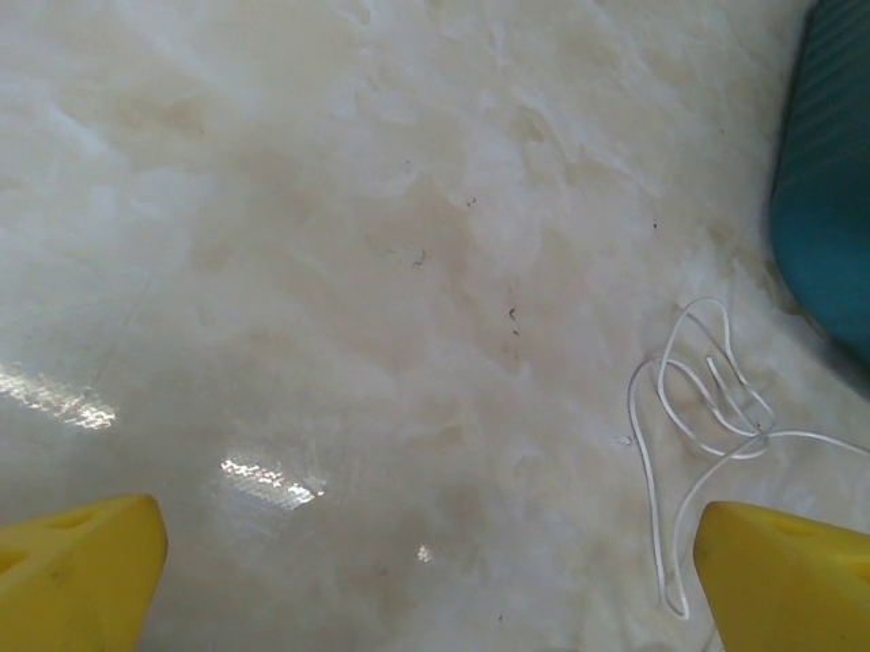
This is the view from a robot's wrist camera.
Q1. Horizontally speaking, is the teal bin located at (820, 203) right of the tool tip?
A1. Yes

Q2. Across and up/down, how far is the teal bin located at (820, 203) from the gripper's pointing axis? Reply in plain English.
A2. The sideways and vertical offset from the gripper's axis to the teal bin located at (820, 203) is 0.152 m to the right and 0.026 m up.

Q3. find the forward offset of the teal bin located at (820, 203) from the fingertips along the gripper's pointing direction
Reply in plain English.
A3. Along the gripper's pointing direction, the teal bin located at (820, 203) lies ahead of the fingertips by 0.139 m.

